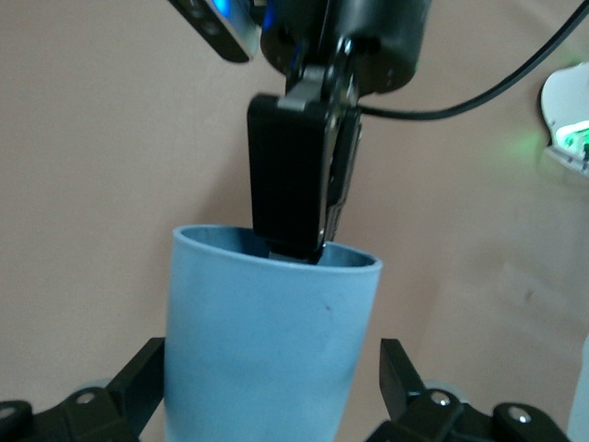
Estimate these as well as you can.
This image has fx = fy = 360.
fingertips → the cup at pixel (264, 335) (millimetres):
58
